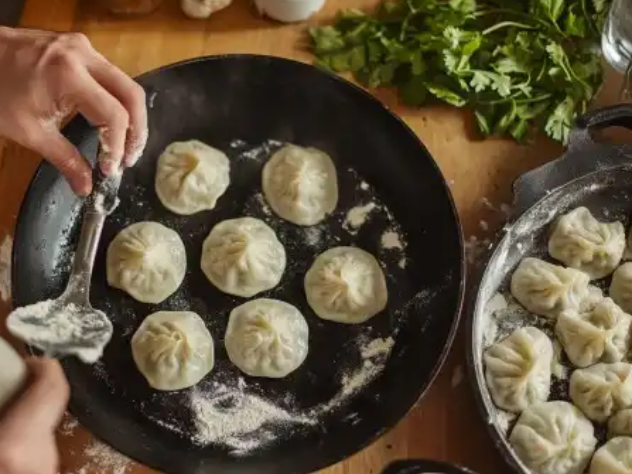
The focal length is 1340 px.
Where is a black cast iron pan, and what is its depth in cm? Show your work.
Location: (335, 348)
Edges: (127, 454), (378, 102)
Size in the image = √((378 − 127)² + (454 − 102)²) = 432 px
Real size ≈ 31.3 cm
Depth = focal length × real size / size in the image = 1340 × 31.3 / 432 = 97.1 cm
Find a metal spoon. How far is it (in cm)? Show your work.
Location: (74, 303)
Edges: (53, 357), (112, 174)
Size in the image = √((112 − 53)² + (357 − 174)²) = 192 px
Real size ≈ 12.7 cm
Depth = focal length × real size / size in the image = 1340 × 12.7 / 192 = 88.6 cm
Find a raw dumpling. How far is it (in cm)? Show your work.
Location: (553, 439)
Edges: (515, 426), (593, 453)
Size in the image = √((593 − 515)² + (453 − 426)²) = 83 px
Real size ≈ 5.5 cm
Depth = focal length × real size / size in the image = 1340 × 5.5 / 83 = 88.8 cm
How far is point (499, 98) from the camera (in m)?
1.00
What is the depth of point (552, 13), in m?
1.02
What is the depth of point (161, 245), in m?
0.99
